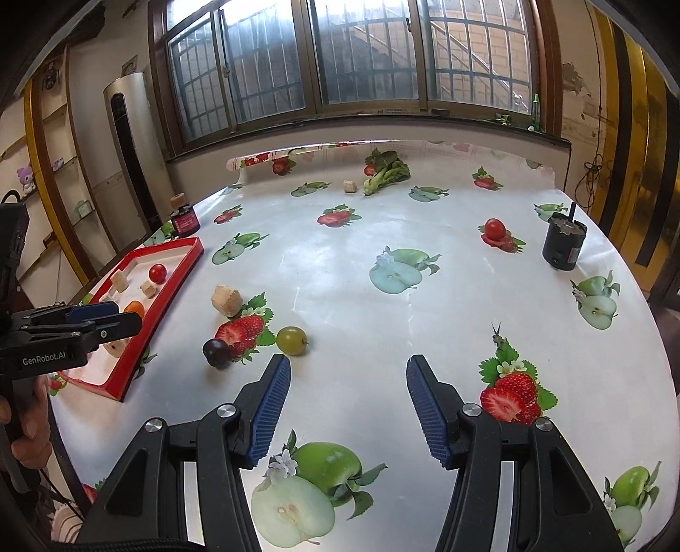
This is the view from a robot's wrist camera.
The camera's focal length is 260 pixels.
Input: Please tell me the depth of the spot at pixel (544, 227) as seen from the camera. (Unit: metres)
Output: 0.357 m
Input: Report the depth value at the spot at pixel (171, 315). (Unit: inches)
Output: 11.5 in
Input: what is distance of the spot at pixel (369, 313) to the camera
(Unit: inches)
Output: 10.3 in
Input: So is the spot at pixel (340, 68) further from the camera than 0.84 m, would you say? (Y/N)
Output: Y
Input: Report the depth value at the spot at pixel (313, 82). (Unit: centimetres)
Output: 114.5 cm
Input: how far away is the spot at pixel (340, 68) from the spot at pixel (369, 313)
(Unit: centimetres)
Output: 156.7 cm
